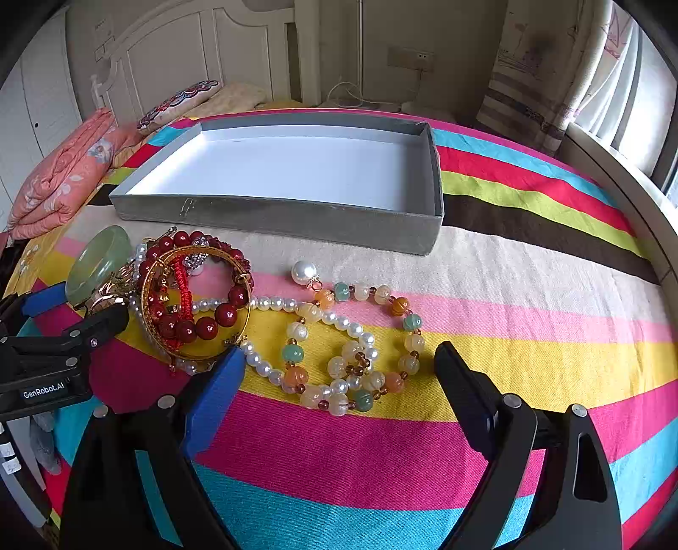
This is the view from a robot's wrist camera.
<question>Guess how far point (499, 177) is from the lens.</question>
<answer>Roughly 225 millimetres.</answer>
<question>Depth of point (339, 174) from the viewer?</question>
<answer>Roughly 210 millimetres.</answer>
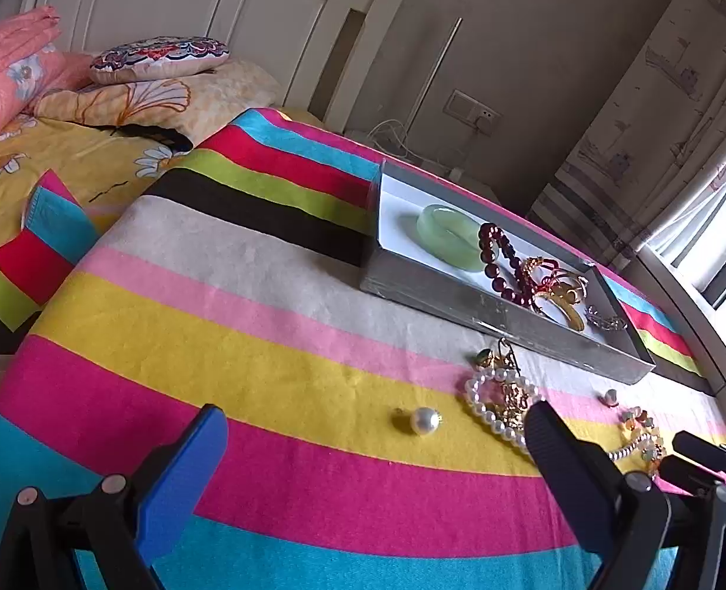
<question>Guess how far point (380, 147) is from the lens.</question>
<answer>Roughly 949 millimetres.</answer>
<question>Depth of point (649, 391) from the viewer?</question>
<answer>Roughly 285 millimetres.</answer>
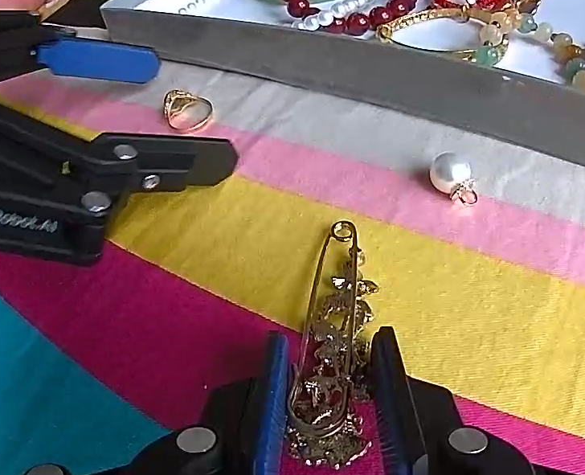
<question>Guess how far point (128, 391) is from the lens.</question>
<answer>Roughly 138 millimetres.</answer>
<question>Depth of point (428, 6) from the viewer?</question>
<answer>Roughly 239 millimetres.</answer>
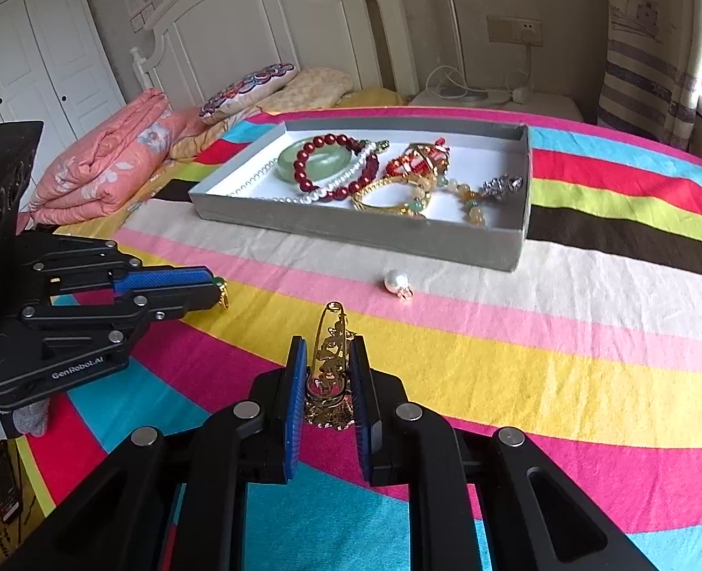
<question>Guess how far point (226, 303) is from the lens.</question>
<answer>Roughly 214 millimetres.</answer>
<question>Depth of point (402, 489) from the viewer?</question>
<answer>Roughly 120 millimetres.</answer>
